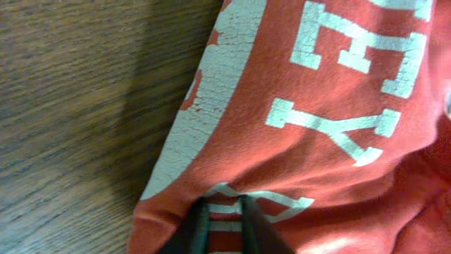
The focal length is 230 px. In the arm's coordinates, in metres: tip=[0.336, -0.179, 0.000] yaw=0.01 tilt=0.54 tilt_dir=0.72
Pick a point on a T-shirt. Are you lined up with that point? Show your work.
T-shirt: pixel (311, 130)
Where the gripper would land: (223, 208)
Offset right in the picture: about 0.015 m
Offset up in the picture: about 0.036 m
Picture right, in the arm's axes = (cos(yaw), sin(yaw)) = (cos(0.01), sin(0.01)) = (1.000, 0.010)
Picture up, in the arm's axes = (-sin(yaw), cos(yaw)) = (-0.010, 1.000)
Move = offset right * picture right + offset up * picture up = 0.015 * (1.000, 0.010) + 0.036 * (-0.010, 1.000) = (0.015, 0.036) m
Goal = tip + move = (0.336, -0.179) + (0.015, 0.036) = (0.351, -0.143) m
Length of the move = sqrt(0.015^2 + 0.036^2) = 0.039 m
Lined up (within 0.02 m)? 0.039 >= 0.02, so no
